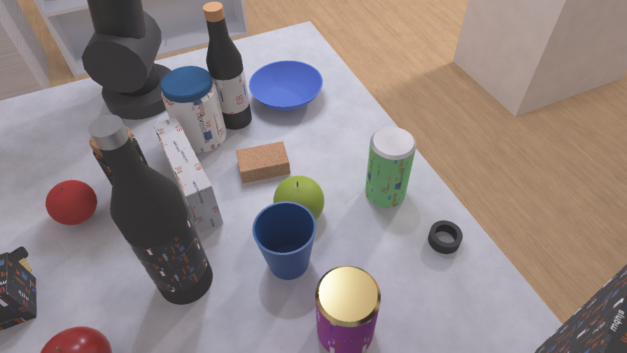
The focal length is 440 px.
In three-dimensional space, how far apart are the cup at pixel (285,237) and the jar at pixel (194,106)?
Answer: 25.9cm
Give an estimate of the distance between the bottle at pixel (152,217) and pixel (436,139).
Answer: 135.5cm
What distance is there between pixel (24,262) and pixel (161,61)?
Answer: 51.0cm
